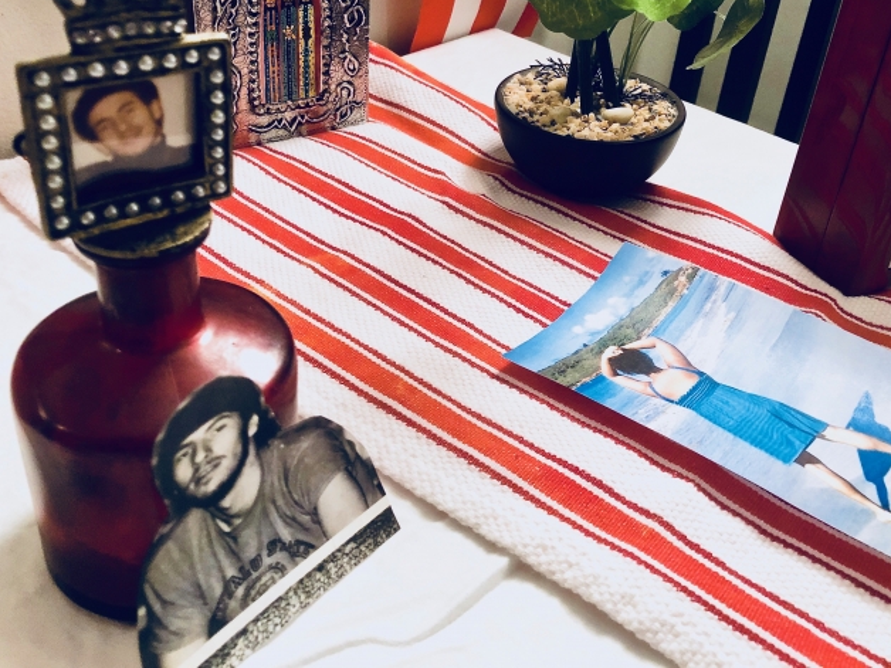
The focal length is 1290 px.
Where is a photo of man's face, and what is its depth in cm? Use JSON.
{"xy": [131, 135], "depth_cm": 31.2}
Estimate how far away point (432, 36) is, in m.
0.731
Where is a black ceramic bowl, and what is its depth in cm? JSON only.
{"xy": [585, 155], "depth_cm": 55.6}
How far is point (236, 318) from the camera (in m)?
0.351
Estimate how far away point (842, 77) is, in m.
0.520
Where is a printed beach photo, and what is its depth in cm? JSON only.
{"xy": [761, 393], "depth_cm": 45.7}
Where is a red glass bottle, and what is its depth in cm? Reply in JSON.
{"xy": [129, 396], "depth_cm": 32.7}
